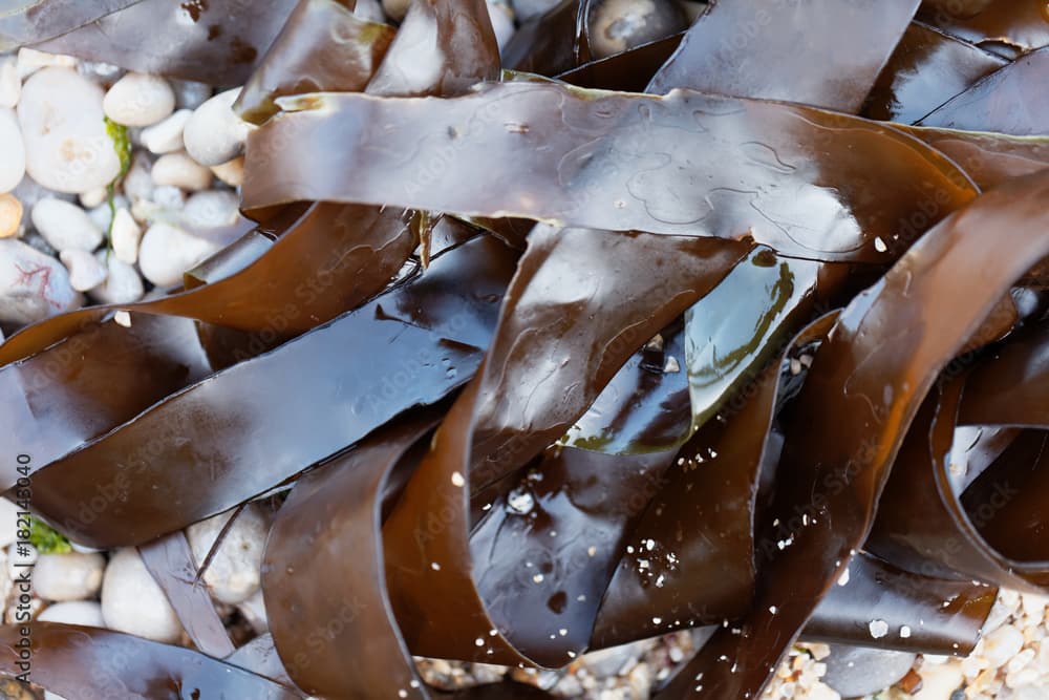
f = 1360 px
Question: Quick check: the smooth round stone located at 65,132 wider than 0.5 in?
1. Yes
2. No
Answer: 1.

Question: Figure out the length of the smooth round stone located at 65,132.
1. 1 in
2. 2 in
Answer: 2.

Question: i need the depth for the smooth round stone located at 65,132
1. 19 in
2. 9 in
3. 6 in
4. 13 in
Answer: 1.

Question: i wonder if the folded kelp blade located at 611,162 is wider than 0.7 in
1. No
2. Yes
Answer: 2.

